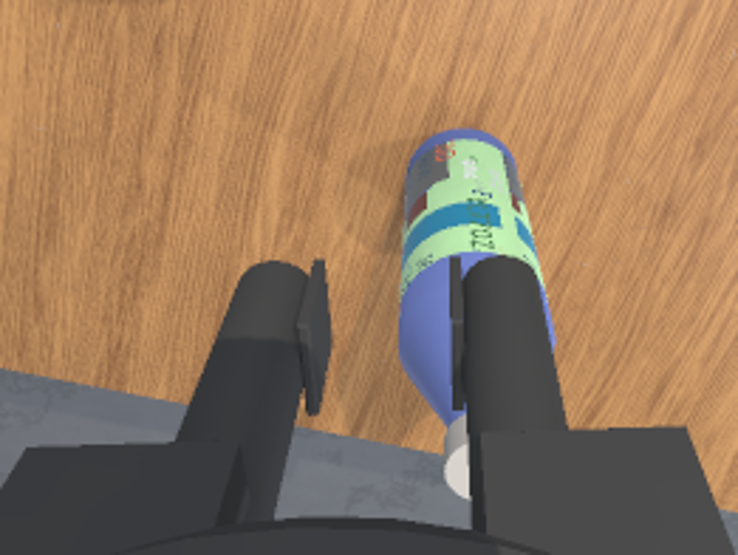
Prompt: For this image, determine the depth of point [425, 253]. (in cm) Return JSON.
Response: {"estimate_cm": 34.2}

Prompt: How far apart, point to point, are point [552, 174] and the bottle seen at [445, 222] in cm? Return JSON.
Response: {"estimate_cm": 12.1}

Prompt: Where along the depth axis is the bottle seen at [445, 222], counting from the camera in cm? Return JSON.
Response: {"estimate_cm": 35.1}

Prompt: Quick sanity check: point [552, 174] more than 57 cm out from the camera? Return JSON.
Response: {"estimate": false}

